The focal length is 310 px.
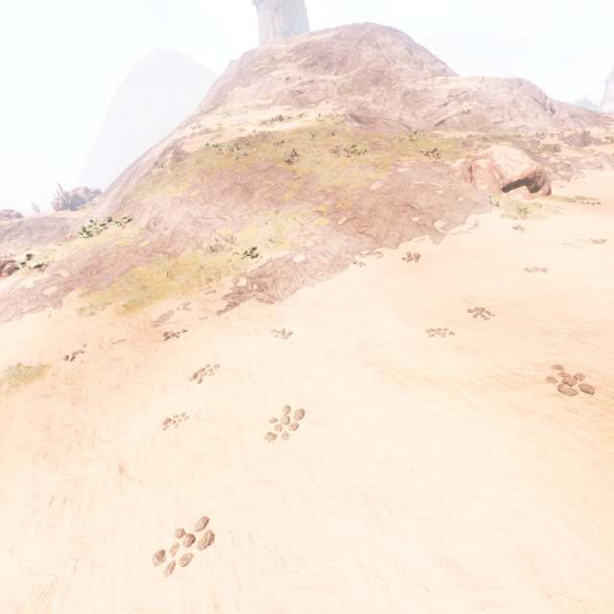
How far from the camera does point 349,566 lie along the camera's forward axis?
3377 millimetres

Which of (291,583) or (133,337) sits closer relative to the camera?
(291,583)

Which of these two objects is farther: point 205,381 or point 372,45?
point 372,45

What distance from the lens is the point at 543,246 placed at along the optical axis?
1164 cm

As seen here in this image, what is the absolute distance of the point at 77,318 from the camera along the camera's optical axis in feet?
33.2

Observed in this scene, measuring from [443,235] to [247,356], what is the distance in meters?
10.0

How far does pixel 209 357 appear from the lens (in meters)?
7.69

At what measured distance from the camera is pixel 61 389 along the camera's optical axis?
7.25m

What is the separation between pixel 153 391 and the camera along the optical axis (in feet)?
22.3

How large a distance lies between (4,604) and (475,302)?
10231mm

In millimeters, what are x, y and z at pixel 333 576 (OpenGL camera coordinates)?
(287, -2928, -3340)

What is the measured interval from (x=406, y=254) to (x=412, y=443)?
29.5ft

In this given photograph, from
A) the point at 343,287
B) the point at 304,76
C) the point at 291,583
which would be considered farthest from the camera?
the point at 304,76

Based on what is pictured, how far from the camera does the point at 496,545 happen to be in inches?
132

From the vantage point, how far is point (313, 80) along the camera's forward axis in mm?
36812

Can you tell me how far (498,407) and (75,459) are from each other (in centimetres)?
733

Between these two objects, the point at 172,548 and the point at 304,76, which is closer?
the point at 172,548

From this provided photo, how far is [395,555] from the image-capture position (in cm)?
341

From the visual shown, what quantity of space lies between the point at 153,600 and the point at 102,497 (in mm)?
1933

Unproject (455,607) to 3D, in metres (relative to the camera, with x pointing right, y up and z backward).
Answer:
(1.41, -2.86, -2.92)

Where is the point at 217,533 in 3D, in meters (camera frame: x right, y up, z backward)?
(-1.15, -2.90, -3.92)

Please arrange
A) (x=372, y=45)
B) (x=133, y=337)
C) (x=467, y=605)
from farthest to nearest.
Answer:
(x=372, y=45) → (x=133, y=337) → (x=467, y=605)

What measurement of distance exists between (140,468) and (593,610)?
227 inches
